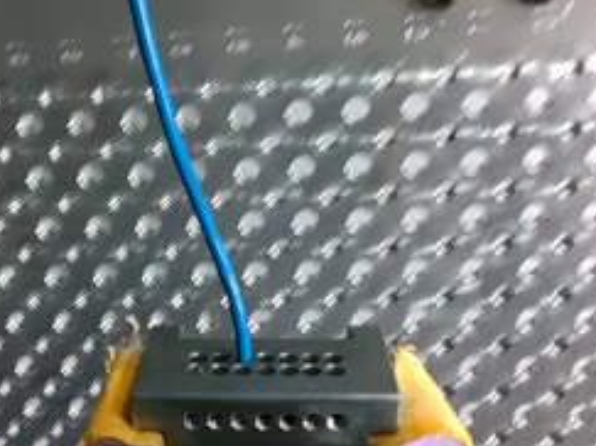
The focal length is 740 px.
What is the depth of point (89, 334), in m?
0.30
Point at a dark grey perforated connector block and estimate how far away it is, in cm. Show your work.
Pixel: (305, 400)
Edge pixels: (136, 389), (396, 389)
Apparent size = 396 - 136 = 260 px
Real size ≈ 4.0 cm
Distance = focal length · real size / apparent size = 740 · 4.0 / 260 = 11.4 cm
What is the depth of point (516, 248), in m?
0.26
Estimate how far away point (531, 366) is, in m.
0.28
